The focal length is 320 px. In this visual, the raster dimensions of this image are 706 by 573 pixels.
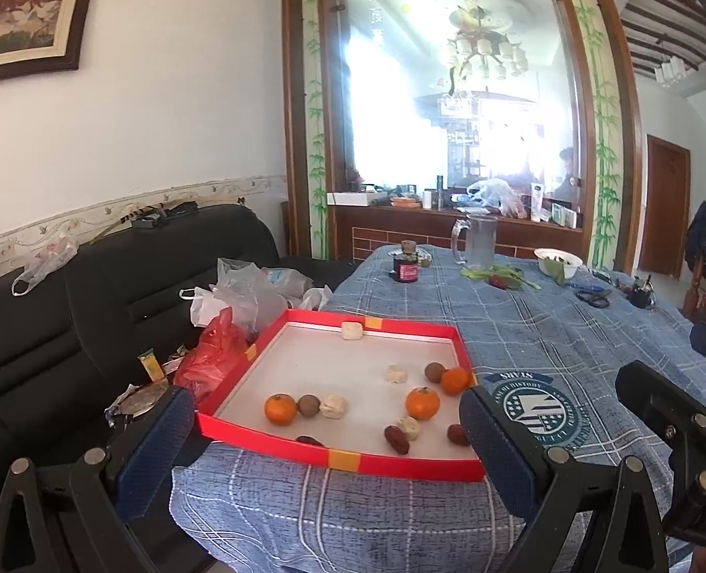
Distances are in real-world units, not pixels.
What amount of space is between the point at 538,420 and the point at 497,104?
1.381m

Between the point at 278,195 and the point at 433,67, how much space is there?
115.8 centimetres

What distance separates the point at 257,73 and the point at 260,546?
2.029 metres

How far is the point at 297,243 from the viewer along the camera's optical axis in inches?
69.54

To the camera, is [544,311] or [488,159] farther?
[488,159]

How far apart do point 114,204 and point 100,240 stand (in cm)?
21.8

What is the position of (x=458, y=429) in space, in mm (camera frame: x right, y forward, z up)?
(100, 262, -131)

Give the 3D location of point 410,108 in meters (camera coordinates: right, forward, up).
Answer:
(0.298, 1.377, 0.880)

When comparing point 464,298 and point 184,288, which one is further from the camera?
point 184,288

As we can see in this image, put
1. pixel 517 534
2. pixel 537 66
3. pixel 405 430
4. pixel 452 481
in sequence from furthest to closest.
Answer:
pixel 537 66, pixel 405 430, pixel 452 481, pixel 517 534

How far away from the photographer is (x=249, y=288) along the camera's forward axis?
0.855 meters

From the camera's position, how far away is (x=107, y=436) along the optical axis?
56.5 cm

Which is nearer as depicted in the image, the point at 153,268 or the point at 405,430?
the point at 405,430

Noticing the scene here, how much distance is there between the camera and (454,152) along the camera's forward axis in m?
1.354

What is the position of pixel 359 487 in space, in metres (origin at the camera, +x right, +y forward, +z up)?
(0.008, 0.215, -0.159)

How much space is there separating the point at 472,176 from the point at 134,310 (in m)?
1.480

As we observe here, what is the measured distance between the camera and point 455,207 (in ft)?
4.376

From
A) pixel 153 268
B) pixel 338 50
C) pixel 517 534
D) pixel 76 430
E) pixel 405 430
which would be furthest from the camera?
pixel 338 50

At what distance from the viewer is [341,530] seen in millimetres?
185

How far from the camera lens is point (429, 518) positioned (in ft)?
0.616

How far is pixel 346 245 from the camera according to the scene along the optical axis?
157.4 cm

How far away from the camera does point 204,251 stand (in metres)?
1.145

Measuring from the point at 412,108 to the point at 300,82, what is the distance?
0.626 m
